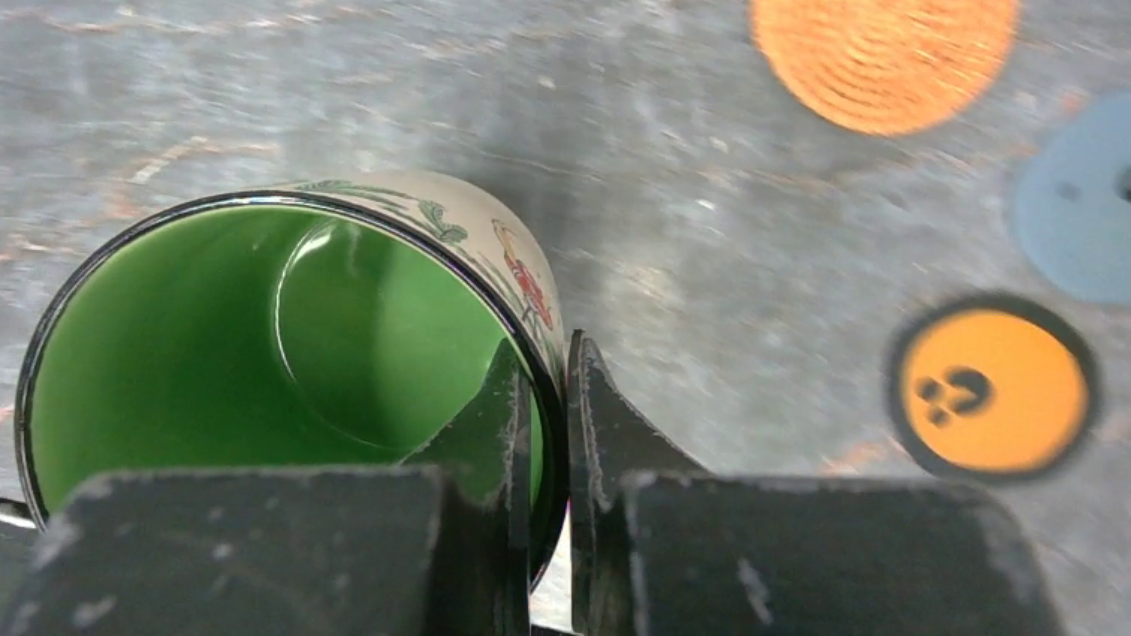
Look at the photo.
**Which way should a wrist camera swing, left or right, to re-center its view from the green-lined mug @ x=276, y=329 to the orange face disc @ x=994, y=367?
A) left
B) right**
B) right

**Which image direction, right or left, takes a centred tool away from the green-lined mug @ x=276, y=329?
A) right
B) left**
A) right

